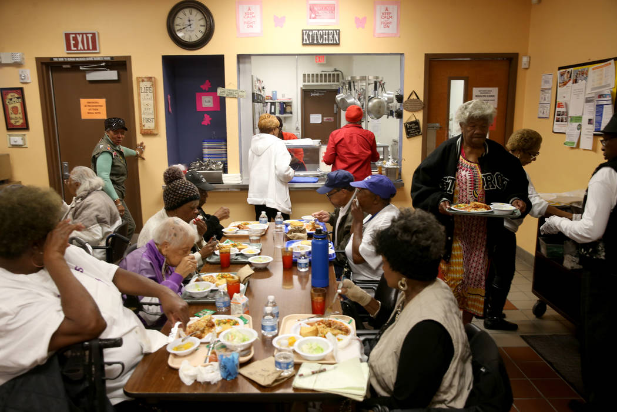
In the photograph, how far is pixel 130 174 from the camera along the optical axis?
5.66 meters

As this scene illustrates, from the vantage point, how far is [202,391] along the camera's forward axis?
1.51m

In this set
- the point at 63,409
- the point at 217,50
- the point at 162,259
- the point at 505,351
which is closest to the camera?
the point at 63,409

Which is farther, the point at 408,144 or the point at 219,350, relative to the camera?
the point at 408,144

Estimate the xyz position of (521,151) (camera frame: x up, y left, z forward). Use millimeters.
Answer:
(439, -1719, 3496)

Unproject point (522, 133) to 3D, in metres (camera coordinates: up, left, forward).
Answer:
(0.57, -1.70, 3.46)

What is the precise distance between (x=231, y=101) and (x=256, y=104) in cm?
94

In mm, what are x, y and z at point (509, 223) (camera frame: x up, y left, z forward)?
(-118, -1364, 2938)

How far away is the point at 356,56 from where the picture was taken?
23.6 feet

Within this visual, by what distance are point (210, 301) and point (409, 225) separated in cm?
112

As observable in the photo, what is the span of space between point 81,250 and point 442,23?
486 centimetres

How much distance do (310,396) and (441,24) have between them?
4.98 m

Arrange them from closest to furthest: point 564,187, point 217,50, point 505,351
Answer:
point 505,351, point 564,187, point 217,50

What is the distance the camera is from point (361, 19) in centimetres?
521

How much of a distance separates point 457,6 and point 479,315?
397 centimetres

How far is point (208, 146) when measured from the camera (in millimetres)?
5809

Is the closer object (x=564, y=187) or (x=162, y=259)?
(x=162, y=259)

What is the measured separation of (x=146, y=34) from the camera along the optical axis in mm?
5254

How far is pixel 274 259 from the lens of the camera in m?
3.00

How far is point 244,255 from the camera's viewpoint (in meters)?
2.99

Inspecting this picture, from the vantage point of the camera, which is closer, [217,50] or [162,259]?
[162,259]

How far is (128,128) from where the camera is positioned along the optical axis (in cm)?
553

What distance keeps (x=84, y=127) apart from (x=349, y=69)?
415 cm
